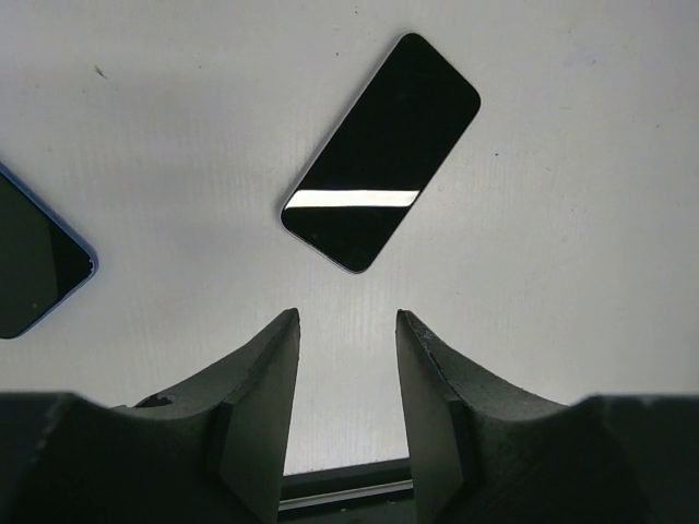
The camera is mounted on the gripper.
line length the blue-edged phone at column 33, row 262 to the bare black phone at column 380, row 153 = 20.8cm
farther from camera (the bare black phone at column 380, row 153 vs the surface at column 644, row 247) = The surface at column 644, row 247
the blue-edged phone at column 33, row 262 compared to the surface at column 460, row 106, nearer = The blue-edged phone at column 33, row 262
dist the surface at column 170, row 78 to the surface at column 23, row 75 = 7.2cm
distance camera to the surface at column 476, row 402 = 7.1cm
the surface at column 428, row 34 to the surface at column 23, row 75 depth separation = 4.5cm
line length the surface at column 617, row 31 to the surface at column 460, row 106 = 13.1cm
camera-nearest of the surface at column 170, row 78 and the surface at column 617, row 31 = The surface at column 170, row 78
